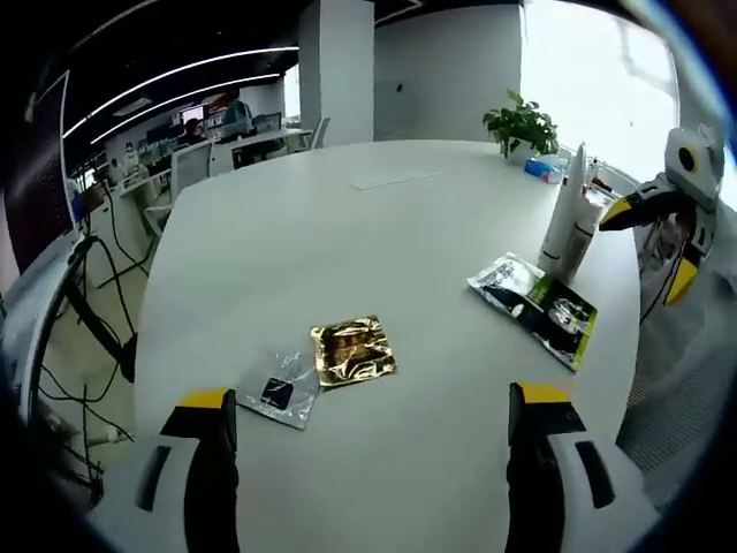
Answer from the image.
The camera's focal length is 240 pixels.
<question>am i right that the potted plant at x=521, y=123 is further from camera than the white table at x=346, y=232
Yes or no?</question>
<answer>yes</answer>
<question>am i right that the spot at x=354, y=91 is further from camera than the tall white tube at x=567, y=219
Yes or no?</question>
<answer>yes</answer>
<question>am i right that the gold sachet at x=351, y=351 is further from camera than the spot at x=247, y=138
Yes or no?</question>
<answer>no</answer>
